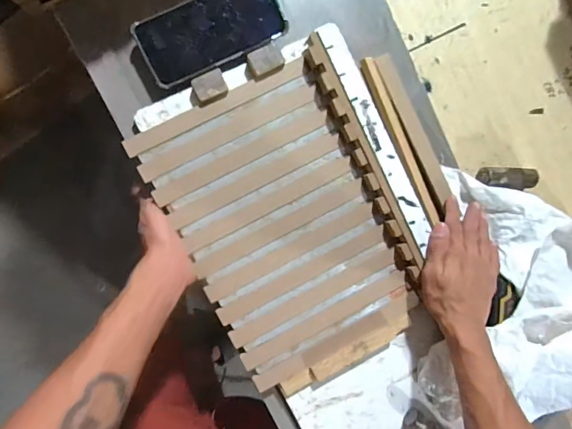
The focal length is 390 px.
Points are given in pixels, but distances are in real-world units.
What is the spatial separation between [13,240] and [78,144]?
0.345 metres

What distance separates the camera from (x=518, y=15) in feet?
1.764

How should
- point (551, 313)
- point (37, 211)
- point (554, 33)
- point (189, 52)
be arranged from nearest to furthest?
point (189, 52)
point (551, 313)
point (554, 33)
point (37, 211)

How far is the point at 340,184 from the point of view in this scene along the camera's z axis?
0.483 meters

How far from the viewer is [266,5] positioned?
0.453 metres

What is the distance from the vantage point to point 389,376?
512 millimetres

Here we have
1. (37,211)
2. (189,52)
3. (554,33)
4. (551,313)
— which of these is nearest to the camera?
(189,52)

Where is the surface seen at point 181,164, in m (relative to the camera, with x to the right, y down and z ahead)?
(-0.121, -0.058, 0.456)

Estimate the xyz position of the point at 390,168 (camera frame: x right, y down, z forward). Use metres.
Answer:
(0.125, -0.055, 0.469)

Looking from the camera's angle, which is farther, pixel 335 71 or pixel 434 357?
pixel 434 357

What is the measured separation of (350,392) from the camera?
50.8cm

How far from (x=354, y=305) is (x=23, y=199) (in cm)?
109.5

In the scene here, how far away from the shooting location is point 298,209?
0.478 metres

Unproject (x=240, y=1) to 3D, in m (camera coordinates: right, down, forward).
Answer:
(-0.052, -0.243, 0.450)

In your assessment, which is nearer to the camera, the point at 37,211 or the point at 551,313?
the point at 551,313

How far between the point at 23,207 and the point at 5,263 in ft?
0.591

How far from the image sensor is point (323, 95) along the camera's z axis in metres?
0.472

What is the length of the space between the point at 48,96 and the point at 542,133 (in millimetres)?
1186

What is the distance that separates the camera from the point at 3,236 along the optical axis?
3.815ft

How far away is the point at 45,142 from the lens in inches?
45.01

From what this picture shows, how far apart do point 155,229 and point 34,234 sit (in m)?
0.971

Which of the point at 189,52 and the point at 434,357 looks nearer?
the point at 189,52

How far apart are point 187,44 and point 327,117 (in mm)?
182
